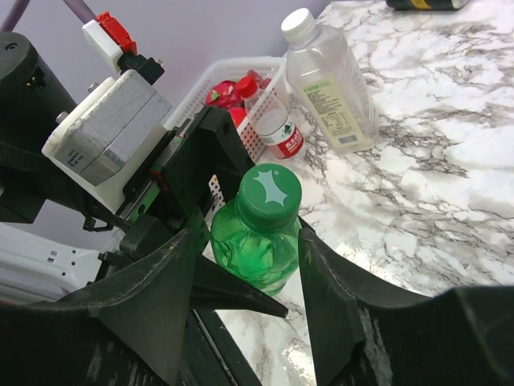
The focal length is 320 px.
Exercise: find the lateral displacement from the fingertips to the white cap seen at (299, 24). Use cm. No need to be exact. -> 6 cm to the right.
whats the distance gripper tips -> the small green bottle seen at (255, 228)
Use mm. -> 7 mm.
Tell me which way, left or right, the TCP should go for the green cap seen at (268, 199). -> Right.
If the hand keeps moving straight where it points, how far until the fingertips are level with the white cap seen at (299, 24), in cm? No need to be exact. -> 31 cm.
